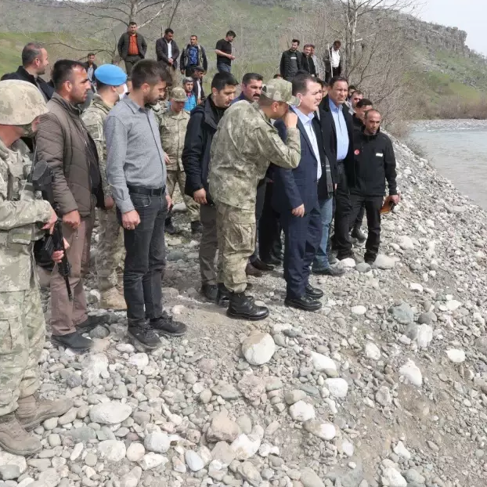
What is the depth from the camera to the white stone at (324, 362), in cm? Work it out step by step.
Edge pixels: (310, 359), (337, 368)
True size parallel to the image plane ≈ 21.6 cm
Apparent size = sqrt((337 - 310)^2 + (368 - 359)^2) = 28 px
Focal length ≈ 520 px
Depth = focal length * true size / apparent size = 520 * 21.6 / 28 = 401.1 cm
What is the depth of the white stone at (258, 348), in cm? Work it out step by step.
Edge pixels: (240, 348), (276, 348)
True size parallel to the image plane ≈ 26.5 cm
Apparent size = 276 - 240 = 36 px
Depth = focal length * true size / apparent size = 520 * 26.5 / 36 = 382.8 cm
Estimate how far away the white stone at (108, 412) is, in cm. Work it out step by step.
Edge pixels: (89, 411), (131, 413)
True size parallel to the image plane ≈ 25.8 cm
Apparent size = sqrt((131 - 89)^2 + (413 - 411)^2) = 42 px
Depth = focal length * true size / apparent size = 520 * 25.8 / 42 = 319.4 cm
